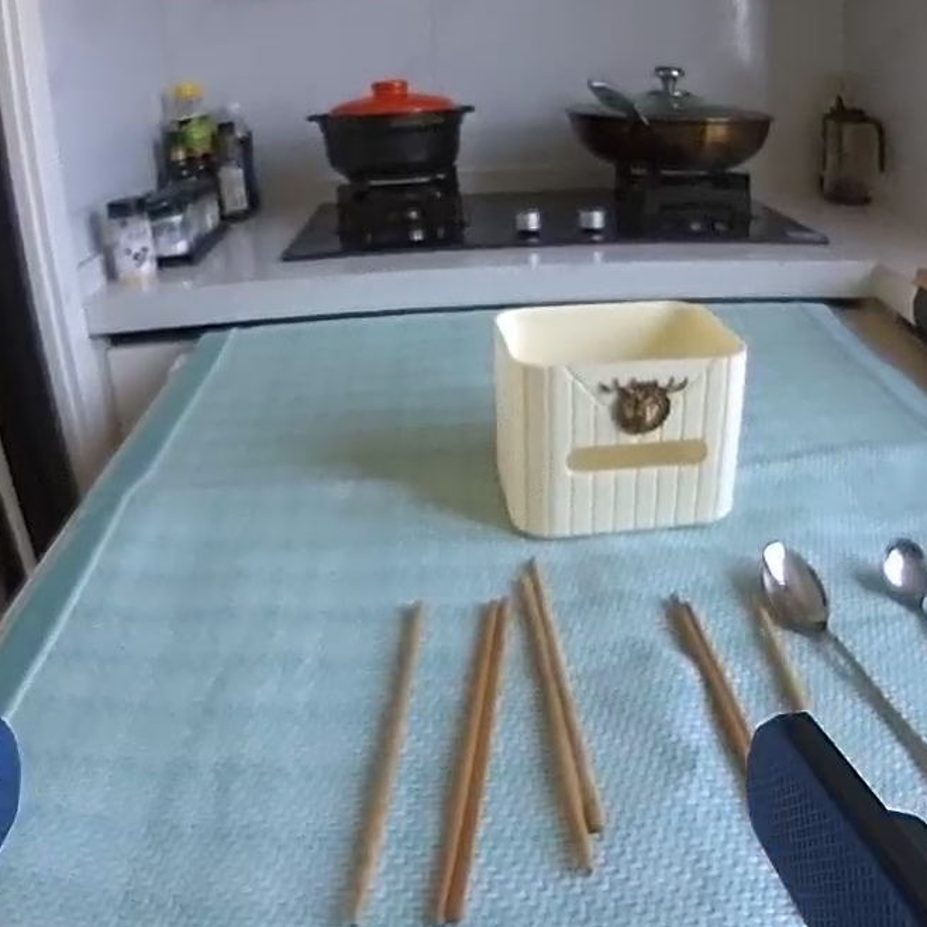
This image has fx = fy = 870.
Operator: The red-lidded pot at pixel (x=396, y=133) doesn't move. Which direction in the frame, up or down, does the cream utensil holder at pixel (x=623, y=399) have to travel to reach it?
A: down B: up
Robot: B
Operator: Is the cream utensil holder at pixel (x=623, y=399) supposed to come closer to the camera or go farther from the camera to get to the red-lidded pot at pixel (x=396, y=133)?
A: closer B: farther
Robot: B
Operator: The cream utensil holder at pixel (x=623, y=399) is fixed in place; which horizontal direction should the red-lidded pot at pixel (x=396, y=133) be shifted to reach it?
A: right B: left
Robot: A
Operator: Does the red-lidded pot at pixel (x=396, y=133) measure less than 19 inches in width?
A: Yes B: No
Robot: A
